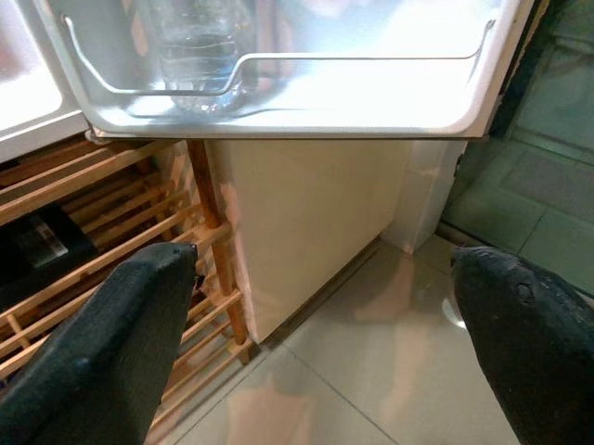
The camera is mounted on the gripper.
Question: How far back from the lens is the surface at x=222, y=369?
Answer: ~85.3cm

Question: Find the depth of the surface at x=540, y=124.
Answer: ~97.5cm

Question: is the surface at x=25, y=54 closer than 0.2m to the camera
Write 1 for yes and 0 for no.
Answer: 0

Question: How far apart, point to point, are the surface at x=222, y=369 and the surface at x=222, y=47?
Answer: ~72.8cm

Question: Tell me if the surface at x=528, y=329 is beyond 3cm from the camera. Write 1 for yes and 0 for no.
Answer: 1

